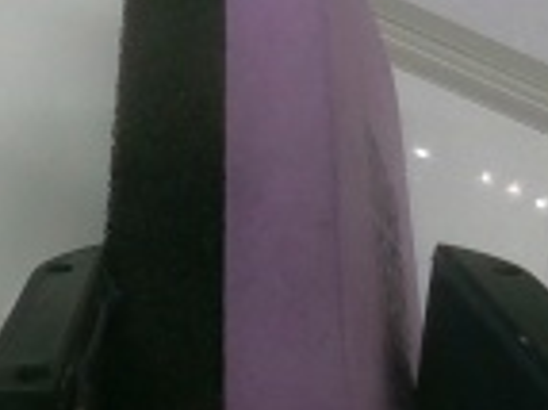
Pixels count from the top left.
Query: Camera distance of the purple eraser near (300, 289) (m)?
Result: approximately 0.081 m
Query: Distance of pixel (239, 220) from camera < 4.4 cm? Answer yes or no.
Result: no
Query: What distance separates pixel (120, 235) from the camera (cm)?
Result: approximately 8.9 cm
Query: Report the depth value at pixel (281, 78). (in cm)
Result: approximately 9.4 cm
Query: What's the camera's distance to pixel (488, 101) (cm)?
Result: approximately 17.9 cm
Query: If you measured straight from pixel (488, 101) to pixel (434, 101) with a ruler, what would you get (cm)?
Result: approximately 1.2 cm
